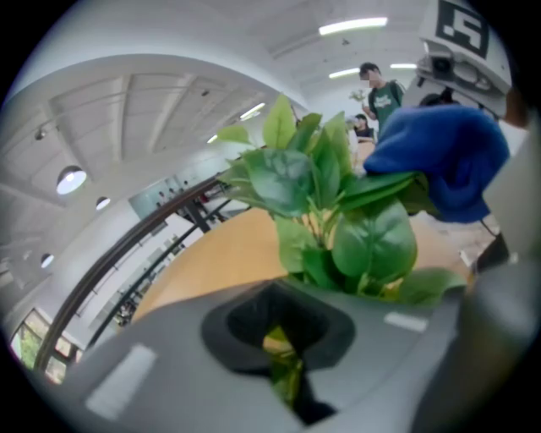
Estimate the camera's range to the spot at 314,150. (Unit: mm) 116 mm
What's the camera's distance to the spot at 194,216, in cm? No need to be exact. 76 cm
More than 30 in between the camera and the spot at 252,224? no
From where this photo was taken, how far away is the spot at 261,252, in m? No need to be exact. 0.37 m
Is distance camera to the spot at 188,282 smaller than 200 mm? no
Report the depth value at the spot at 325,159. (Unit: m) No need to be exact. 0.11 m
